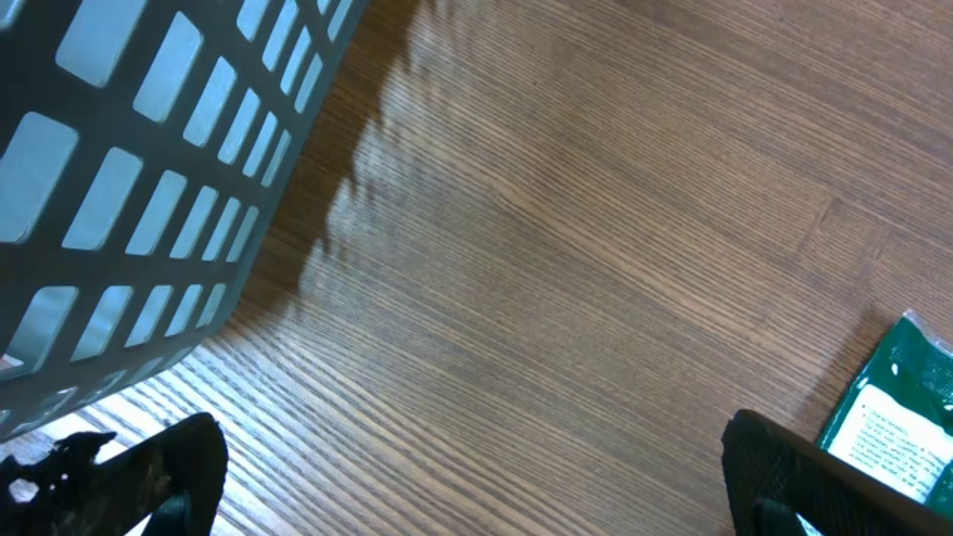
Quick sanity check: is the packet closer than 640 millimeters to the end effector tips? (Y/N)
Y
